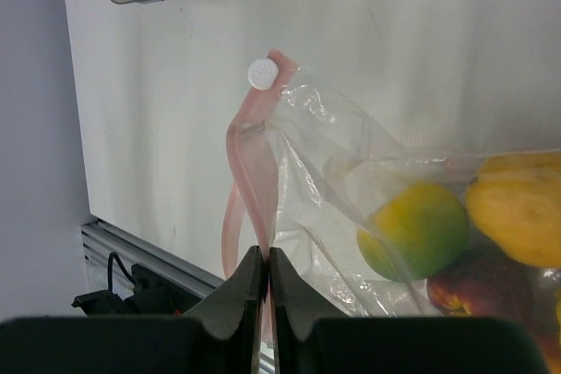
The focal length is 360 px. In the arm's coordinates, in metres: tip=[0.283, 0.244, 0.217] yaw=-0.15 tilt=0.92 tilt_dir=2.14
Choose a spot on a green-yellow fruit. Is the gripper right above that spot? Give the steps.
Green-yellow fruit: at (423, 223)
Spot straight below the gripper: (417, 191)
Gap right in the image ≈ 0.010 m
Gap up in the image ≈ -0.022 m
Image right, in the arm's axes = (cos(yaw), sin(yaw)) = (cos(-0.15), sin(-0.15)) = (0.989, -0.149)
Image up, in the arm's axes = (-sin(yaw), cos(yaw)) = (0.149, 0.989)
Move = gap right × image right + gap up × image up = 0.010 × (0.989, -0.149) + (-0.022) × (0.149, 0.989) = (0.007, -0.023) m
New position = tip + move = (0.283, 0.244) + (0.007, -0.023) = (0.290, 0.221) m
Length of the move = √(0.007² + (-0.023)²) = 0.024 m
Lined up (within 0.02 m)? 0.024 ≥ 0.02, so no
